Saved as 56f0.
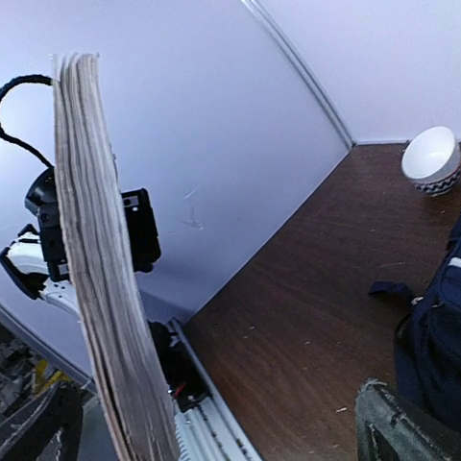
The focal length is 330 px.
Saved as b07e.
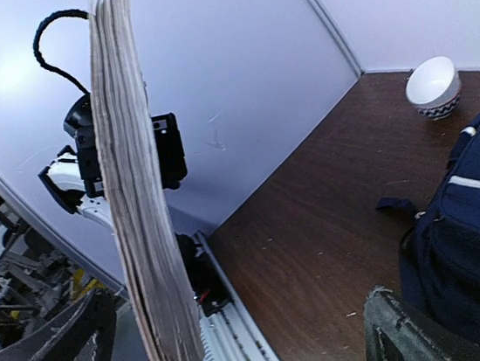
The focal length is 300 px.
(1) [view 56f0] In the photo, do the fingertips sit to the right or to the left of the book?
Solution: right
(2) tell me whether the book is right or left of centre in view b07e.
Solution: left
